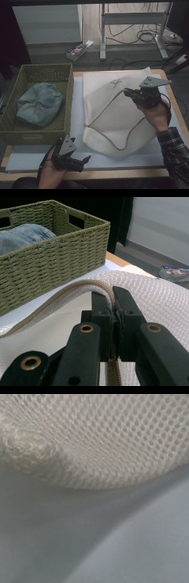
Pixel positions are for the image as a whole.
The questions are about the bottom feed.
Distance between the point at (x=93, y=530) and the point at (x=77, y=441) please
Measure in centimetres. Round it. 5
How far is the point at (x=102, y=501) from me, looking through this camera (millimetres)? 166
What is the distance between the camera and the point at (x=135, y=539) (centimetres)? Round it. 16
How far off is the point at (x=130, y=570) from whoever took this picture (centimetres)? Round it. 15
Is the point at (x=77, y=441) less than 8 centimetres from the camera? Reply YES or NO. NO
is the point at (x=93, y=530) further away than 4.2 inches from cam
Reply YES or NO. YES
